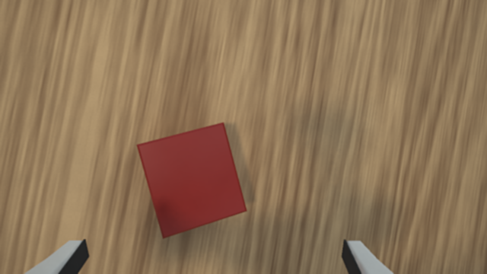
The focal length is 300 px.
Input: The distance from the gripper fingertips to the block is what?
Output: 2.7 inches.
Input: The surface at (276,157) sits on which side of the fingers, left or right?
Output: Right.
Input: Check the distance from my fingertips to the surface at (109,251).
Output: 4.5 inches.
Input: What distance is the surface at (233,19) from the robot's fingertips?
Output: 6.1 inches.
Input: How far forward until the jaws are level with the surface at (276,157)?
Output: 4.3 inches.
